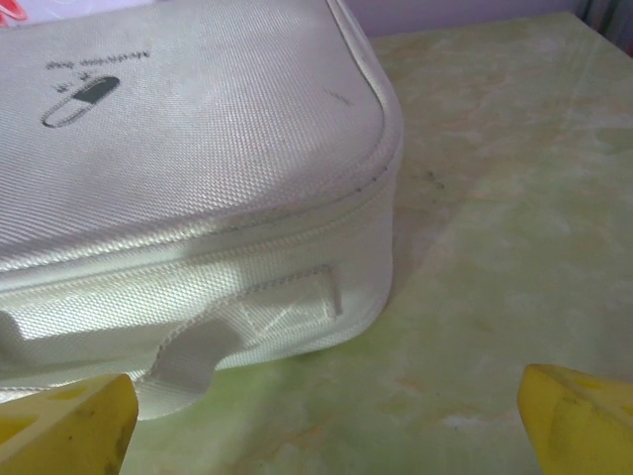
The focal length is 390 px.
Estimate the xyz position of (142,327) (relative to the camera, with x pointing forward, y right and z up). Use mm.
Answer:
(127, -59, -30)

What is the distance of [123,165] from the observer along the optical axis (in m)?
0.13

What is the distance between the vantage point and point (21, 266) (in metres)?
0.11

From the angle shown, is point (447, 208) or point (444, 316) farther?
point (447, 208)

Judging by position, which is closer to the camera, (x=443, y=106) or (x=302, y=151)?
(x=302, y=151)

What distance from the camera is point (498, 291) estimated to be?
18.0 centimetres

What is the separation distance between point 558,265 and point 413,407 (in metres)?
0.10

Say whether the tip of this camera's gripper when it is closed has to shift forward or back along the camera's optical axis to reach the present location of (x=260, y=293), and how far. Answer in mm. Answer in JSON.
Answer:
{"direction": "forward", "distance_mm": 34}

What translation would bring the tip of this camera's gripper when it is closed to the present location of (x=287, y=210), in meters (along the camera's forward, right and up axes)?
(0.016, -0.011, 0.044)

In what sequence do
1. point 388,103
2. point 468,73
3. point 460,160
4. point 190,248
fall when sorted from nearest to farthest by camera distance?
point 190,248 → point 388,103 → point 460,160 → point 468,73

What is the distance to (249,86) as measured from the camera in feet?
0.50

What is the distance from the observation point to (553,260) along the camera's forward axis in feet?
0.61

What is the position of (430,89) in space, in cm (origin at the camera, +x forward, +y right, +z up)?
(30.5, 8.9, 11.8)

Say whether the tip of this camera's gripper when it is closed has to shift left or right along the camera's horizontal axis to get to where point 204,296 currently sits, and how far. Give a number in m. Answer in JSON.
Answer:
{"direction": "left", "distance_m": 0.038}

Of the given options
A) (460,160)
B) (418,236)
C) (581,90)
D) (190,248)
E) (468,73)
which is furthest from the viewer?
(468,73)

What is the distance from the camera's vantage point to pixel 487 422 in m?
0.14

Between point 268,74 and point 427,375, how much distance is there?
0.14 m

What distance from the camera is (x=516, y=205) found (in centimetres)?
21.3

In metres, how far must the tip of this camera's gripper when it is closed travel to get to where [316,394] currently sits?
0.07

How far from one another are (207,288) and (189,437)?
0.07 meters

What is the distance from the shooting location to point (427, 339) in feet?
0.55

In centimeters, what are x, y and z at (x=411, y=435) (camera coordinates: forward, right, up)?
(14.5, 3.5, -7.5)

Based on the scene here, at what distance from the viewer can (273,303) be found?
13.2 centimetres

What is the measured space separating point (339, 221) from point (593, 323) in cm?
13.0

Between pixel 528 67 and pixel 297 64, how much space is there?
0.25 m
